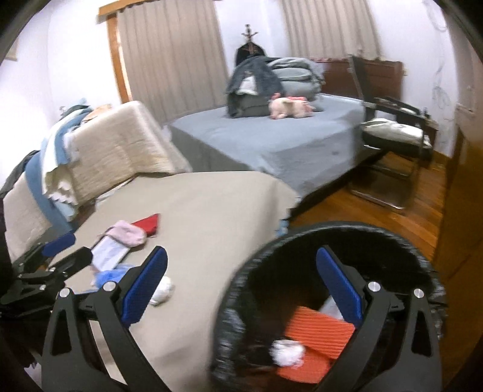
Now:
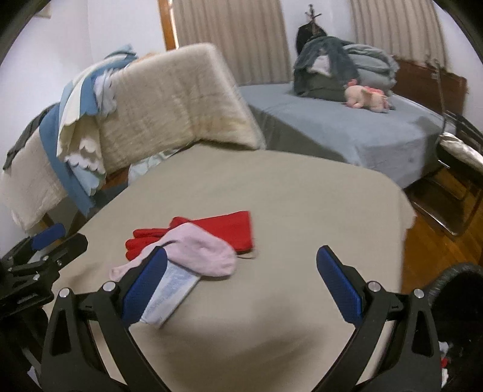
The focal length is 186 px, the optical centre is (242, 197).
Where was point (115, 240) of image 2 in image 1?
[88, 244]
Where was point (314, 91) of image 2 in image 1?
[246, 110]
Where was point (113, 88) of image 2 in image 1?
[75, 142]
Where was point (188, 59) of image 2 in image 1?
[121, 116]
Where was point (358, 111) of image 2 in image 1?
[280, 121]
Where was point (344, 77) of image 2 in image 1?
[268, 92]
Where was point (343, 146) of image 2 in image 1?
[250, 156]
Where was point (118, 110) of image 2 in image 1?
[81, 158]
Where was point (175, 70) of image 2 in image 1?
[114, 125]
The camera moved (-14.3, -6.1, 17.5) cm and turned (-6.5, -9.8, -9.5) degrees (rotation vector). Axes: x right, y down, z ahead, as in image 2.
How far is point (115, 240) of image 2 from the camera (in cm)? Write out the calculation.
In image 1: (88, 244)
Lens distortion: too large to triangulate
Depth ~ 27.6 cm
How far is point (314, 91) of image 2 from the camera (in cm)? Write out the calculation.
In image 1: (246, 110)
Lens distortion: too large to triangulate
Depth ~ 116.0 cm
